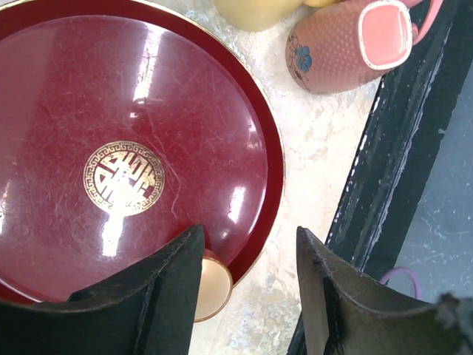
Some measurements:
Query: How far does the base-up red mug @ <352, 42> sit to either side of the jaws? I need it in cm. Round it. Say it as you would aloud.
Result: right: seven centimetres
Query: In which direction and by how much should the end effector translate sideways to align with the red tray @ <114, 143>? I need it in cm. Round it. Say it as you would aloud.
Result: left: thirteen centimetres
Query: Compute the distance along the gripper's forward axis from the finger tips to the base-up red mug @ <352, 42>. I need it in cm. Round it. Say it as you would aloud.
Result: sixteen centimetres
